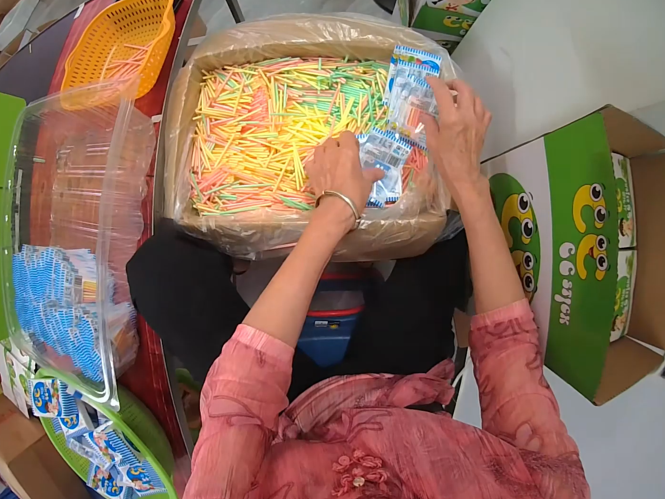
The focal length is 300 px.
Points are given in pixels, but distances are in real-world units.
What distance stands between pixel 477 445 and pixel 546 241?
0.830ft

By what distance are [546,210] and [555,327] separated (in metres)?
0.146

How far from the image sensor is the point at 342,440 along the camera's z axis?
10.58 inches

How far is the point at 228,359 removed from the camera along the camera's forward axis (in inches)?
10.81

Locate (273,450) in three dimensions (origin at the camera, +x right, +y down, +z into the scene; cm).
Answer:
(-6.3, 21.1, 25.3)

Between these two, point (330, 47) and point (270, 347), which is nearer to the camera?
point (270, 347)

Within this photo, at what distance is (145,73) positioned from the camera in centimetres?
30.3

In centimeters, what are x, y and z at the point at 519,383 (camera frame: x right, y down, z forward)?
(19.3, 13.8, 23.5)

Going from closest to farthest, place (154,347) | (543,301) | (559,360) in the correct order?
(559,360) < (543,301) < (154,347)

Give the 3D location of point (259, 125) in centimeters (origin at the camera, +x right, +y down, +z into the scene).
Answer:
(-11.6, -19.9, 43.2)

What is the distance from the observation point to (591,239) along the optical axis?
0.216 m

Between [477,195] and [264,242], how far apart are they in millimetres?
284

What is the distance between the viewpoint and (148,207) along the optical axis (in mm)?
391

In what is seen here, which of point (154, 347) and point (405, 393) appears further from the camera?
point (154, 347)

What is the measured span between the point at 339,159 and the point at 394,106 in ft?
0.493

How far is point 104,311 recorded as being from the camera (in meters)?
0.280

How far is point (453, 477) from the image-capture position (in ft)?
0.572

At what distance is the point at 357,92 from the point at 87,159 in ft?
1.615

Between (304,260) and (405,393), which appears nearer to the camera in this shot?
(304,260)

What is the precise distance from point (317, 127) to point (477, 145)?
24.6cm

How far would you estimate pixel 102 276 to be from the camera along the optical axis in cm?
27.6

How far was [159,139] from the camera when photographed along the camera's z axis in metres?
0.371

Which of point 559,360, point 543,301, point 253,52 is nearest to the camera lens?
point 559,360
